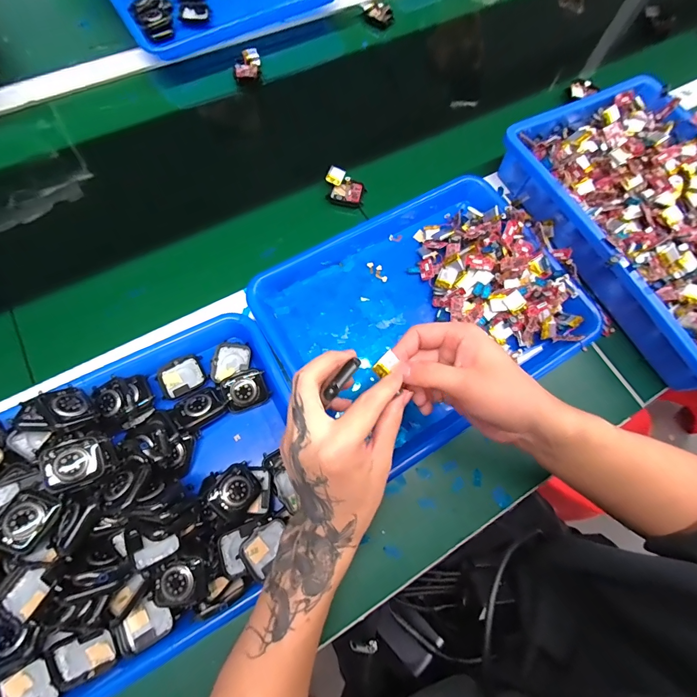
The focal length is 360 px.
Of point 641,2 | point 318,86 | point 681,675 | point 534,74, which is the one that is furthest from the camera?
point 534,74

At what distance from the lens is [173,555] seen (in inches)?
11.18

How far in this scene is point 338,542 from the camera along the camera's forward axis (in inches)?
9.82

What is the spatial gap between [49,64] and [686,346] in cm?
88.4

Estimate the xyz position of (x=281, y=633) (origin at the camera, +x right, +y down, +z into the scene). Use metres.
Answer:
(-0.045, 0.192, 0.243)

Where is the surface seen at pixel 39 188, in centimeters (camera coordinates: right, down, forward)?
(-51.5, -26.6, 60.1)

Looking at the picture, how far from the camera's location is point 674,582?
241 millimetres

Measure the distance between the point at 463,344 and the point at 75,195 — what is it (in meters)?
0.733

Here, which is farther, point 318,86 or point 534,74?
point 534,74

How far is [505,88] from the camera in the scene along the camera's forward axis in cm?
125.7

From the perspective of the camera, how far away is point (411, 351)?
0.296m

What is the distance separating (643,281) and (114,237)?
1054 millimetres

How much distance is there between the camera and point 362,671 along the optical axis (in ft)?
1.318

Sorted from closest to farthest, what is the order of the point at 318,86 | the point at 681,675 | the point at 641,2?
the point at 681,675 → the point at 318,86 → the point at 641,2

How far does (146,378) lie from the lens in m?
0.356

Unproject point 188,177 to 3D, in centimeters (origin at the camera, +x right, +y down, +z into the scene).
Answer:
(-41.3, -43.9, 92.9)

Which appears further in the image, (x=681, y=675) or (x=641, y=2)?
(x=641, y=2)

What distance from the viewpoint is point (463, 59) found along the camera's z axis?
1.107 meters

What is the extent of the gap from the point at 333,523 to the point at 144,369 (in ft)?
0.800

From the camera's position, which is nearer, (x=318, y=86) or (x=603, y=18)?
(x=318, y=86)

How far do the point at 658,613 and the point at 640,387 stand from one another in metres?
0.243

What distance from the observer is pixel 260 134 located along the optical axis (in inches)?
39.58

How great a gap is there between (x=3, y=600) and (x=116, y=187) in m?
0.870
